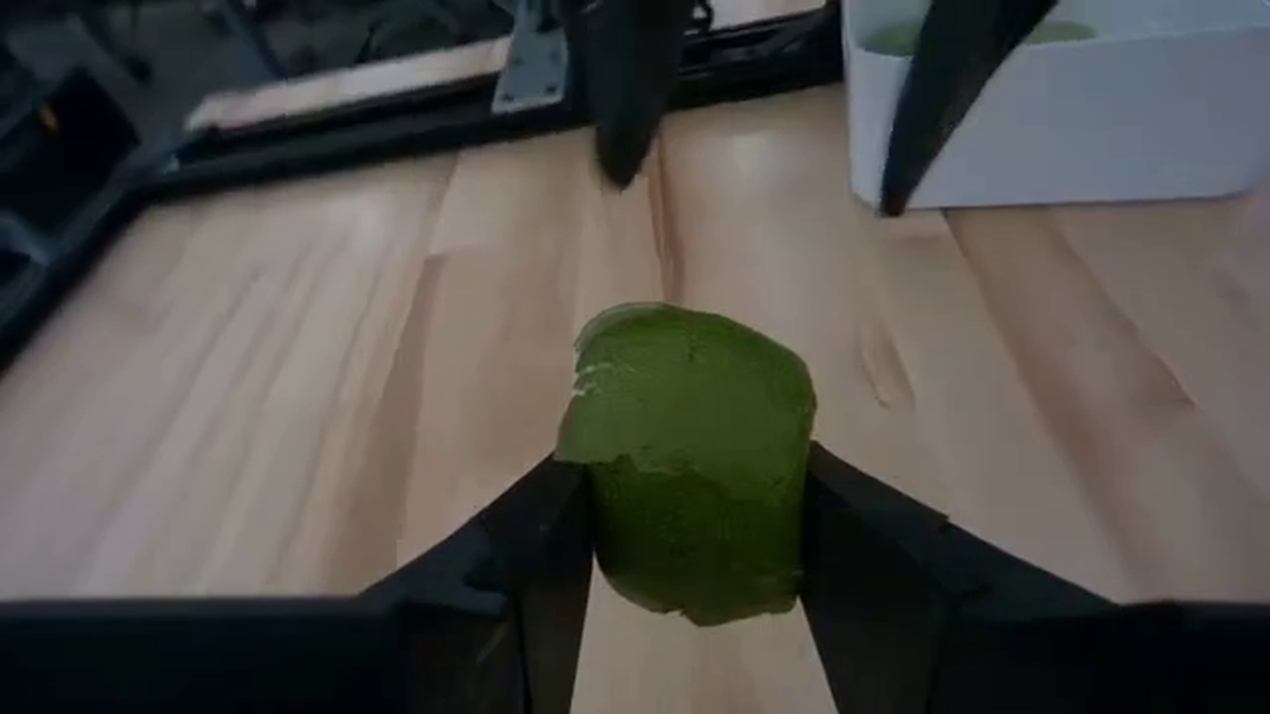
the green fruit seen at 685,427 physical width = 37 millimeters
distance from camera to the green fruit seen at 685,427 = 94 millimeters
